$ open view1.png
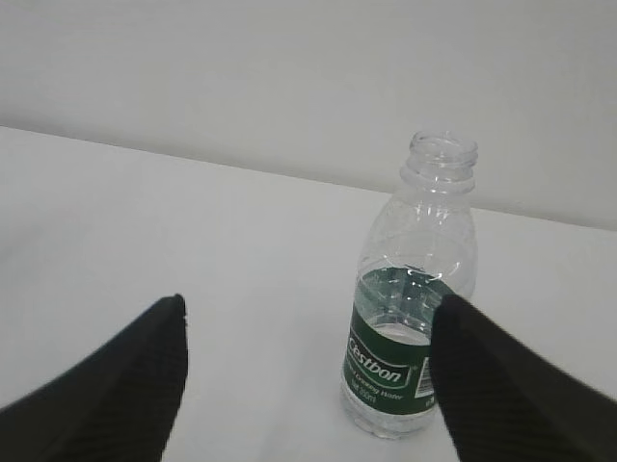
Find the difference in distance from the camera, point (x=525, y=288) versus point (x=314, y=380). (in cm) 9.4 cm
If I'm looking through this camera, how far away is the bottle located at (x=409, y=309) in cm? 22.2 cm
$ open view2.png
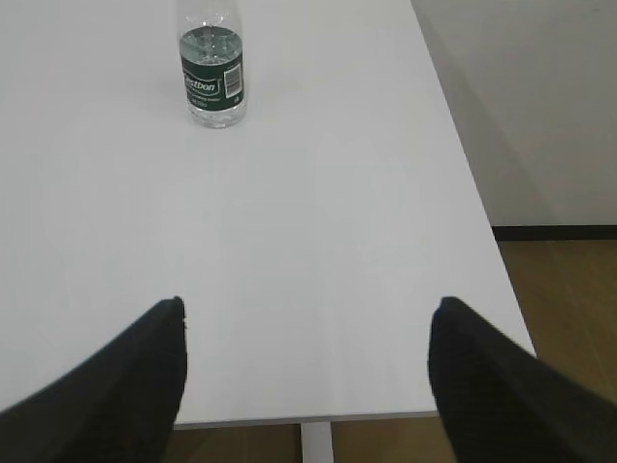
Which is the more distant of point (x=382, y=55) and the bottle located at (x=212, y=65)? point (x=382, y=55)
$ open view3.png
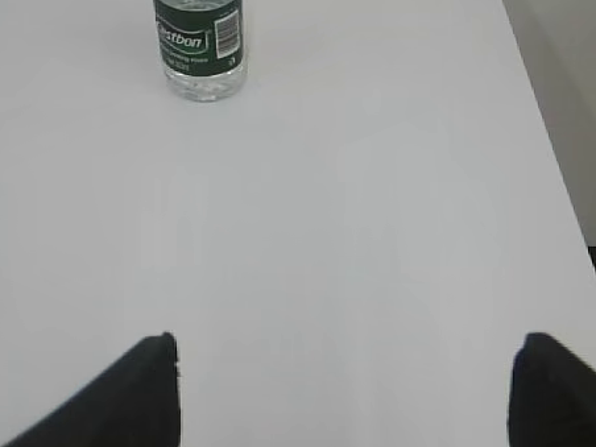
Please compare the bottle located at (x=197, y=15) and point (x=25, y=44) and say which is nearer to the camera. the bottle located at (x=197, y=15)
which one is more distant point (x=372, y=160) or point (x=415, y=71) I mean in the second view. point (x=415, y=71)
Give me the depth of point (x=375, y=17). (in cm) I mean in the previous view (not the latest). 60.5 cm
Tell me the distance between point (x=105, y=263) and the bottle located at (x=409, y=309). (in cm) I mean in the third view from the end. 27.3 cm
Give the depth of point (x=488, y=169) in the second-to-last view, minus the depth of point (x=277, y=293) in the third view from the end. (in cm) 69.6 cm
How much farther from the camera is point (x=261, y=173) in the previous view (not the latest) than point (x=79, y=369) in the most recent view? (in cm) 10.2 cm
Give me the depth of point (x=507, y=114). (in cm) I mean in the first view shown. 45.9 cm
